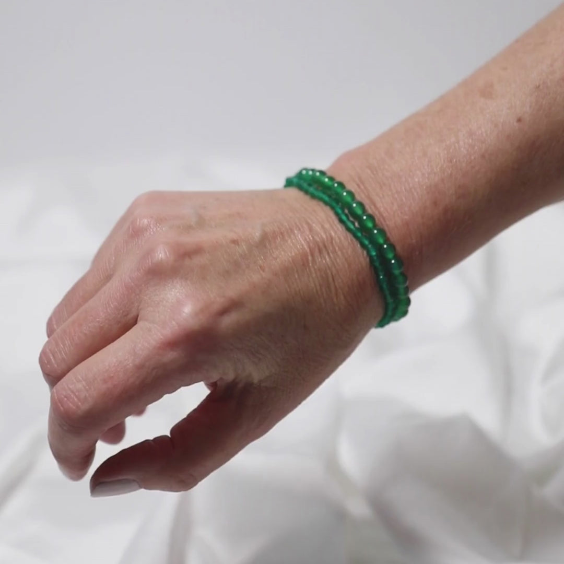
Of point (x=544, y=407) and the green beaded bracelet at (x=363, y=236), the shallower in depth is the green beaded bracelet at (x=363, y=236).
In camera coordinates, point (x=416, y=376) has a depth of fifty-eight centimetres.
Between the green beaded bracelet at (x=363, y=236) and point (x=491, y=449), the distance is fourteen centimetres.
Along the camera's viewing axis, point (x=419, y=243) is forty-five centimetres out.
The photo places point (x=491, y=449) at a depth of fifty-three centimetres.
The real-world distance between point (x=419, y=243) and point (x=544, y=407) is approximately fourteen centimetres.
